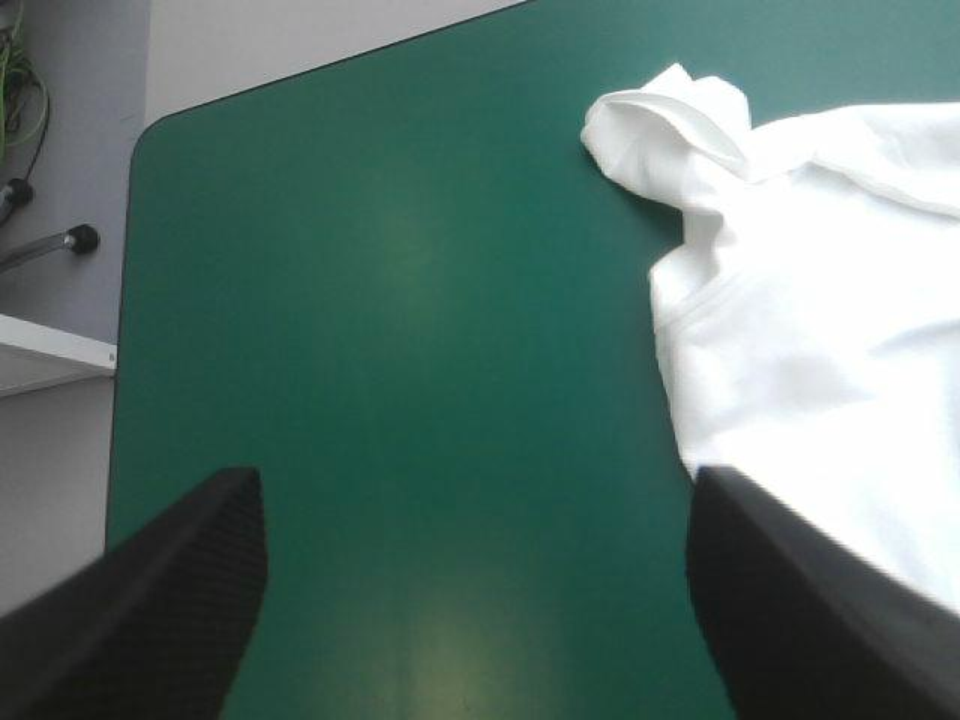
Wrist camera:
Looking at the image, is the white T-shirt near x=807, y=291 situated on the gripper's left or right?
right

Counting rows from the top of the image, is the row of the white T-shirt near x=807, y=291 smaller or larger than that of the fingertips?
smaller

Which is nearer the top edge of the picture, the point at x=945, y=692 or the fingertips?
the fingertips

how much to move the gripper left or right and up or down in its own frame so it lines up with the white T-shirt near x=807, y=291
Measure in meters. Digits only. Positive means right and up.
[0.158, -0.039]

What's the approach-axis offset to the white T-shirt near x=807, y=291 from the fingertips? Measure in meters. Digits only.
0.233

